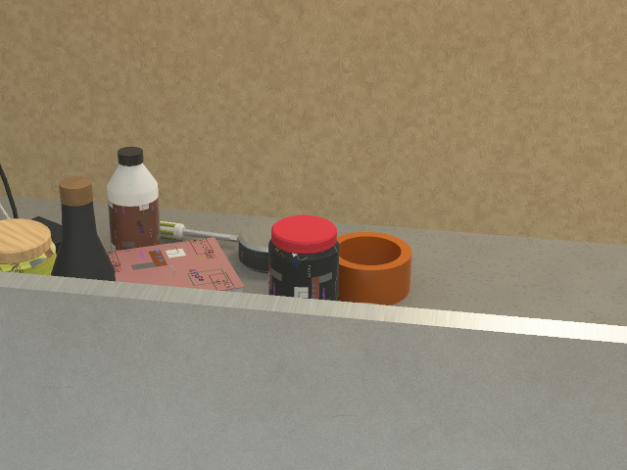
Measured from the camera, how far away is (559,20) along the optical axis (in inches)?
64.91

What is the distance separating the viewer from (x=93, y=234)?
108.3 cm

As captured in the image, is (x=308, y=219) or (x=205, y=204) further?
(x=205, y=204)

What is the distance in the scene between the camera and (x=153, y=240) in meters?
1.406

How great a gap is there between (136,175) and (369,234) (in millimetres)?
285

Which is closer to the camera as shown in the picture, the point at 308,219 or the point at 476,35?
the point at 308,219

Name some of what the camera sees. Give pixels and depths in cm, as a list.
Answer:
- jar (304, 258): 124.4 cm
- bottle (132, 203): 137.2 cm

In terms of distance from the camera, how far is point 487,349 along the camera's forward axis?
70.3cm

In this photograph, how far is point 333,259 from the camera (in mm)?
1262

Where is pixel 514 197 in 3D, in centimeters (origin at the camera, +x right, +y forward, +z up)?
(30.6, 177.5, 5.7)

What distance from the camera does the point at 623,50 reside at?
1.653 metres

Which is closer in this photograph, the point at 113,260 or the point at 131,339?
the point at 131,339

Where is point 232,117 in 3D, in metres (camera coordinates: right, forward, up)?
(-0.124, 1.792, 0.181)

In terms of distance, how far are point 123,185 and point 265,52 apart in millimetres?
454

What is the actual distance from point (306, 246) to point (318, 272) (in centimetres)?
3.5

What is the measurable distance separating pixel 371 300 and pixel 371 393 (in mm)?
602

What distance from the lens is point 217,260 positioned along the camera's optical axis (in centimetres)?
136.6

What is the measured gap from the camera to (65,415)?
776 mm
